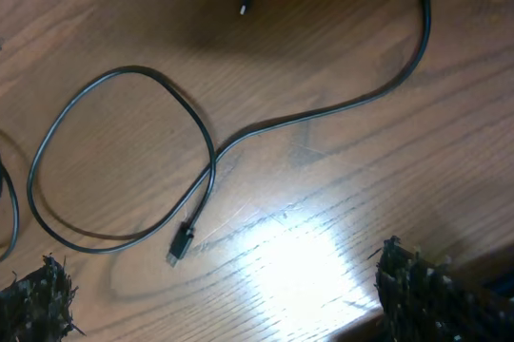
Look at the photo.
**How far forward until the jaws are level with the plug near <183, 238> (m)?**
The plug near <183, 238>: 0.160 m.

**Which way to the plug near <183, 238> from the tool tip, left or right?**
Left, no doubt.

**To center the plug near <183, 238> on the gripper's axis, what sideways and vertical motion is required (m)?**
You'd move 0.029 m to the left and 0.105 m down.

